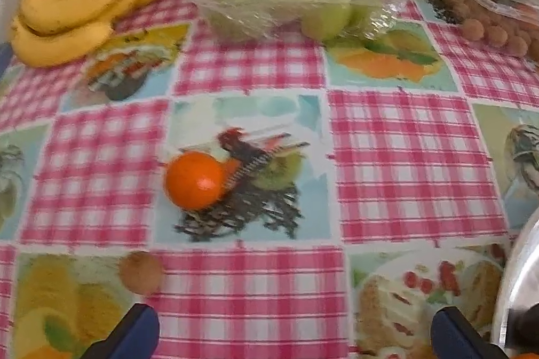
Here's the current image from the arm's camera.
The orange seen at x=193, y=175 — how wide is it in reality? 36 millimeters
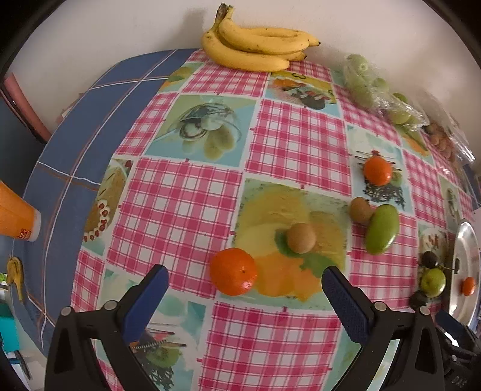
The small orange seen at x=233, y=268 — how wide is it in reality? 34 millimeters
